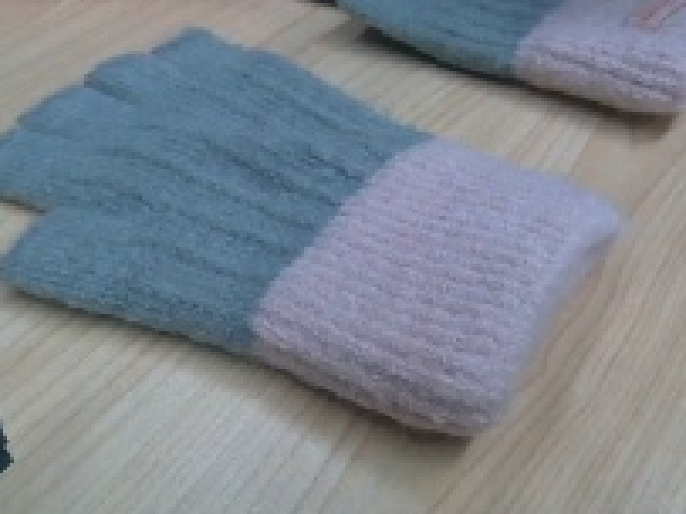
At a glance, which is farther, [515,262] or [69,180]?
[69,180]

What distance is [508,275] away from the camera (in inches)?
5.79

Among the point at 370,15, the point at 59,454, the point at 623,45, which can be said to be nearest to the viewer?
the point at 59,454

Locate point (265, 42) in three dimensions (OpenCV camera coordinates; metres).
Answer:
(-0.028, -0.076, 0.261)

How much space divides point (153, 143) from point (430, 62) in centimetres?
10.7

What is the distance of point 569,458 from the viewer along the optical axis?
0.142 meters

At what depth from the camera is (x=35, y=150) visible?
19.4 cm

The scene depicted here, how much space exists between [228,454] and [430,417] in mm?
39

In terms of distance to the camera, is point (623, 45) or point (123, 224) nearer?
point (123, 224)

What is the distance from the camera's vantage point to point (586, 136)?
0.740ft

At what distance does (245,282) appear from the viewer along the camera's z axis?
15.4 centimetres

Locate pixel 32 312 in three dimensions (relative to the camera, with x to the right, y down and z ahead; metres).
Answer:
(-0.071, 0.013, 0.161)

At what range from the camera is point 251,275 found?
0.511ft

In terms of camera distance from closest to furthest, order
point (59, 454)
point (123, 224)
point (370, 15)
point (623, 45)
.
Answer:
point (59, 454) < point (123, 224) < point (623, 45) < point (370, 15)

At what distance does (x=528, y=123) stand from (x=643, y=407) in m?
0.105

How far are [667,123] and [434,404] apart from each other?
145 millimetres

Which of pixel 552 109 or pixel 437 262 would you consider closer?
pixel 437 262

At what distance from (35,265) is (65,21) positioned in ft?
0.475

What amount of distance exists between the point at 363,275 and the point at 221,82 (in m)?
0.094

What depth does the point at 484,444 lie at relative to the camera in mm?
143

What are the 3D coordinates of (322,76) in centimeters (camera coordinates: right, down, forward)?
(-0.7, -6.0, 24.5)

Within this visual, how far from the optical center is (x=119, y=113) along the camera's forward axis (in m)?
0.207

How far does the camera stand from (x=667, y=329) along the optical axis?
0.169 meters
